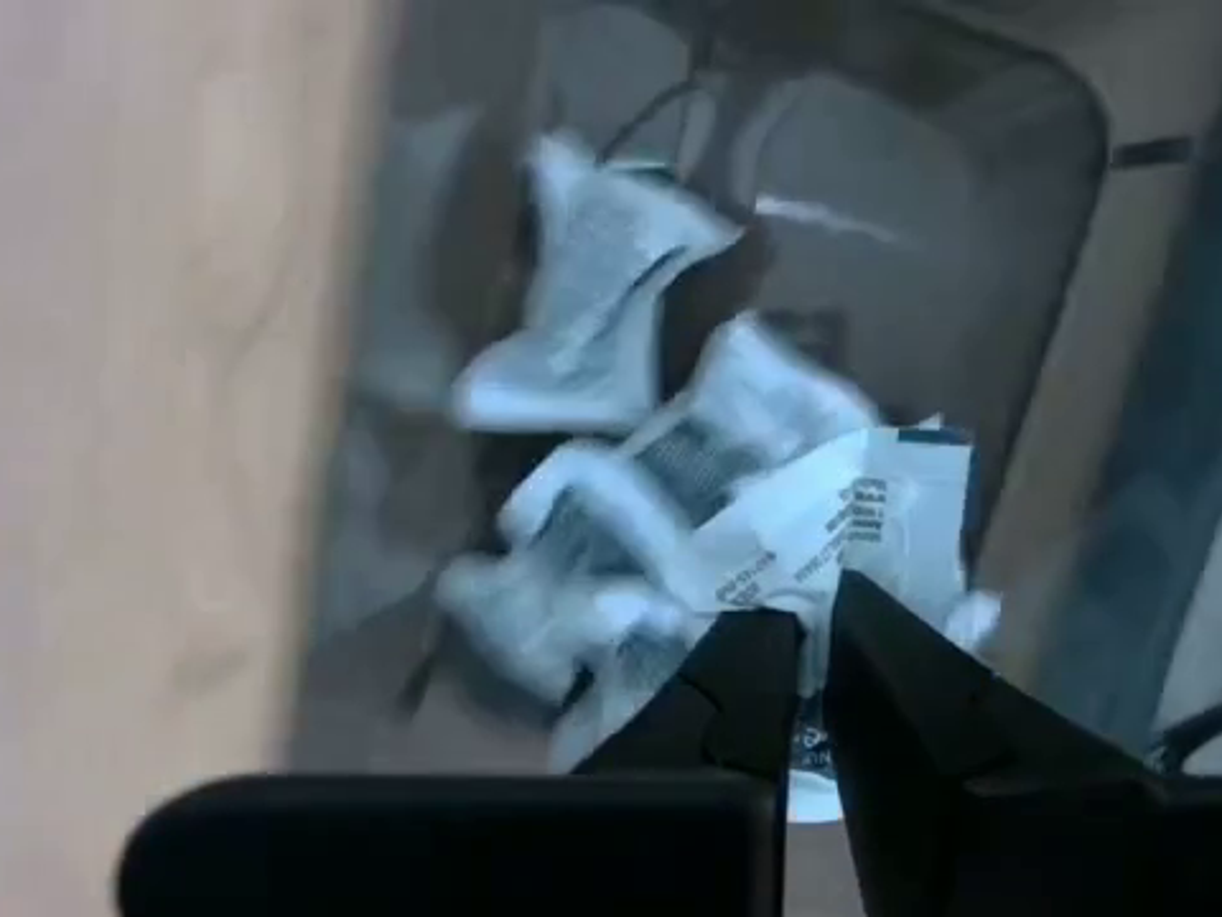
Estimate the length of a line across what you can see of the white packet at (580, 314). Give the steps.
Physical size ~ 5.3 cm
Edges: (529, 428), (644, 175)
Apparent size = sqrt((644 - 529)**2 + (428 - 175)**2) = 278 px
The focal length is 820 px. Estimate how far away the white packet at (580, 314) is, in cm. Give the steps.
Depth = focal length * physical size / apparent size = 820 * 5.3 / 278 = 15.6 cm
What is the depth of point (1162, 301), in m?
0.182
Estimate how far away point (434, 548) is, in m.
0.174
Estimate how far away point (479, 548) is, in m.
0.175
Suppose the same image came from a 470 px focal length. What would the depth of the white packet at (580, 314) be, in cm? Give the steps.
Depth = focal length * physical size / apparent size = 470 * 5.3 / 278 = 9.0 cm
